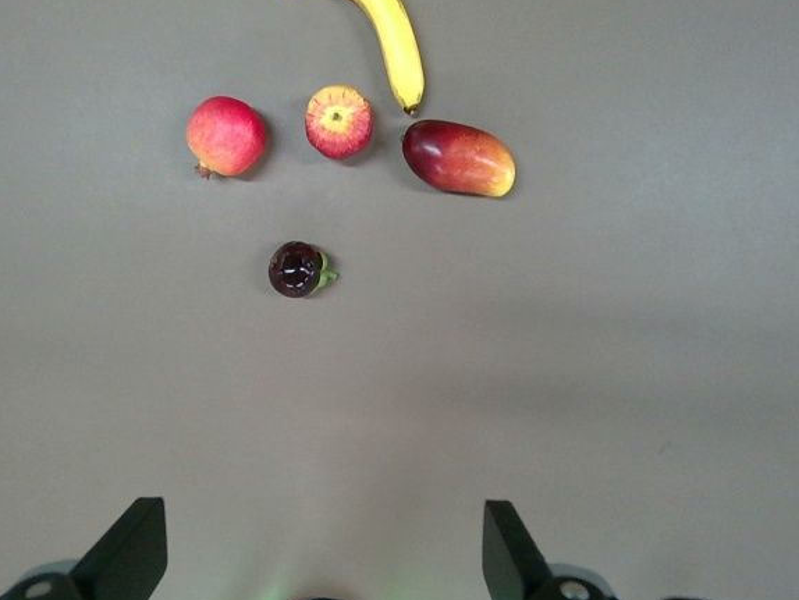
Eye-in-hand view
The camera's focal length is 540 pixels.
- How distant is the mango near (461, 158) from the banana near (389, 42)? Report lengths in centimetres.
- Approx. 14.0 centimetres
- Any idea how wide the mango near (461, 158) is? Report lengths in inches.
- Approx. 2.6 inches
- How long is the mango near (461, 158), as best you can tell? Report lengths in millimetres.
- Approx. 118 millimetres
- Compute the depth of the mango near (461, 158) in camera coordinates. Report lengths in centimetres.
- Approx. 54.3 centimetres
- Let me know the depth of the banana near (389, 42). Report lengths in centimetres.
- Approx. 54.6 centimetres
